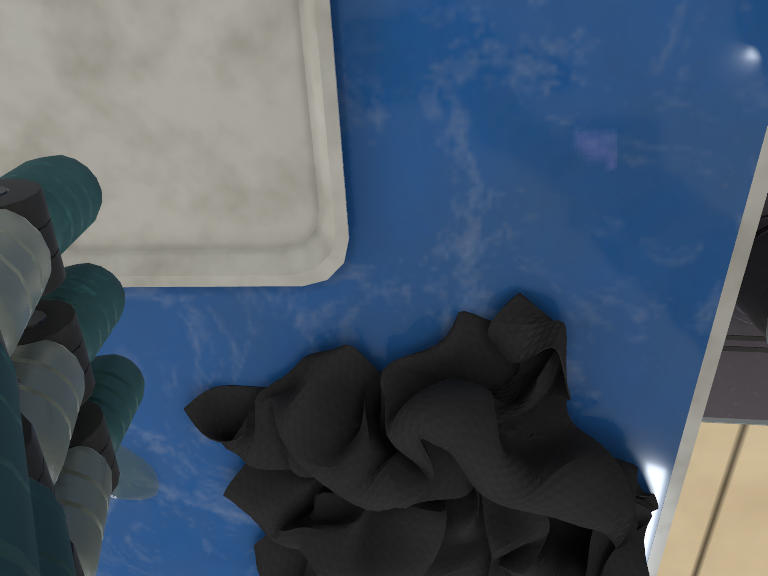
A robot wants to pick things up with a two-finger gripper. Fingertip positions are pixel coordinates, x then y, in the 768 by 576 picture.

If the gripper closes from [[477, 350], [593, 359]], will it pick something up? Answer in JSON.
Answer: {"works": false, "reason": "blocked"}

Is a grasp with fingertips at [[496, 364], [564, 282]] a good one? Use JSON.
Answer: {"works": false, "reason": "blocked"}

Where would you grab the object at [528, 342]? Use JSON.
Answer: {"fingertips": [[477, 305], [580, 343]]}

